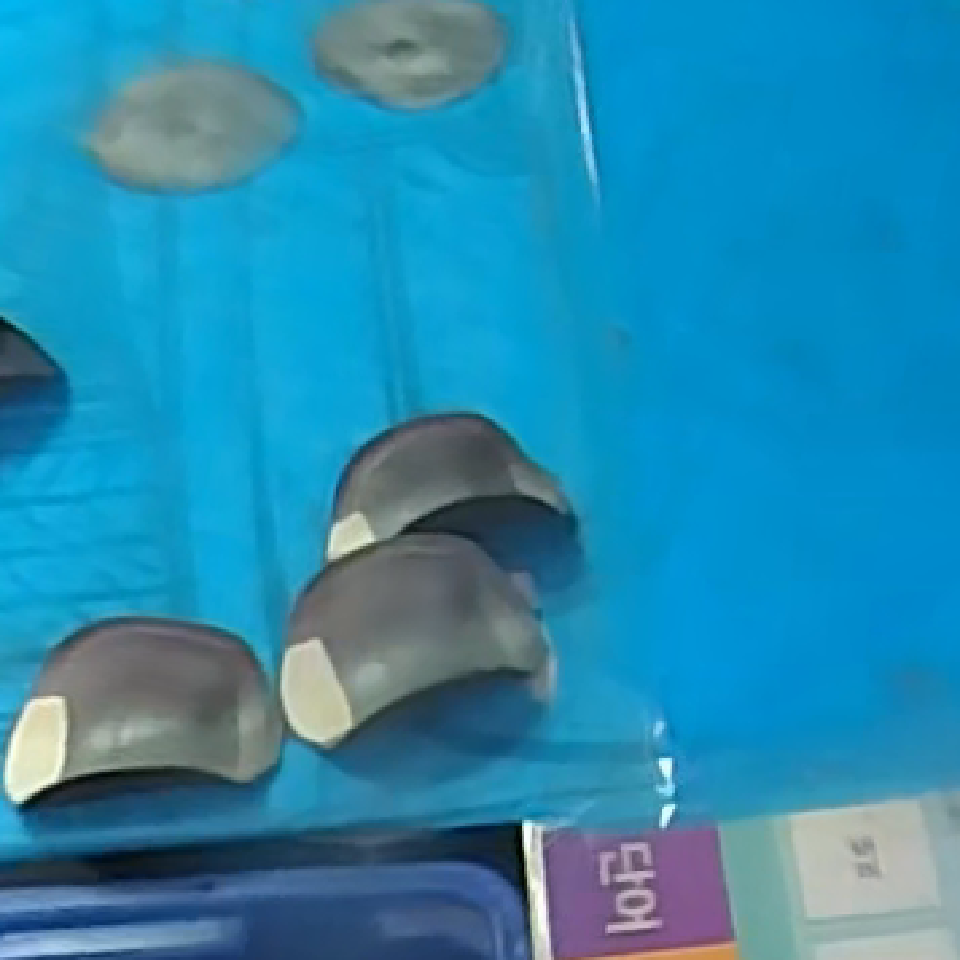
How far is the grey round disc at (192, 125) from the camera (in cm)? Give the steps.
Edge pixels: (91, 126), (299, 125)
Actual size ≈ 15.1 cm
Size in the image = √((299 − 91)² + (126 − 125)²) = 208 px
Focal length ≈ 1640 px
Distance = focal length × actual size / size in the image = 1640 × 15.1 / 208 = 119.1 cm
